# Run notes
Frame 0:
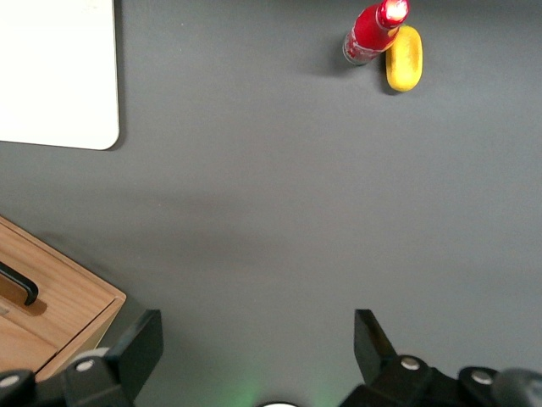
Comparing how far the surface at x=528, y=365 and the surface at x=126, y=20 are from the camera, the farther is the surface at x=528, y=365.
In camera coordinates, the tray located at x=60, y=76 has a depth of 51.8 centimetres.
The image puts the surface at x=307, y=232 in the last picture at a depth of 56.3 centimetres.
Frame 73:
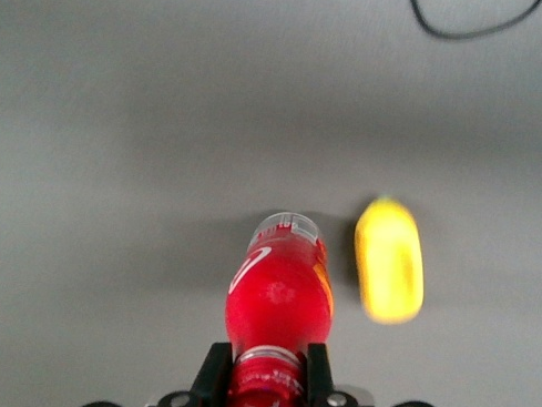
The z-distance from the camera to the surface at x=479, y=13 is 27.7 centimetres.
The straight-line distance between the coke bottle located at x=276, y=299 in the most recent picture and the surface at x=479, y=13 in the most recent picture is 23.6 centimetres.
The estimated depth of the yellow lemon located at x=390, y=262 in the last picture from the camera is 27.4 centimetres.
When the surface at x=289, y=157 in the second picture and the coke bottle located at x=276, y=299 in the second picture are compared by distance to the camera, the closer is the coke bottle located at x=276, y=299 in the second picture.
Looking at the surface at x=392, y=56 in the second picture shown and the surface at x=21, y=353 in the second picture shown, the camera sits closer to the surface at x=392, y=56 in the second picture shown.
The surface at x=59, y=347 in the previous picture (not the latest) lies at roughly 46.7 centimetres from the camera.
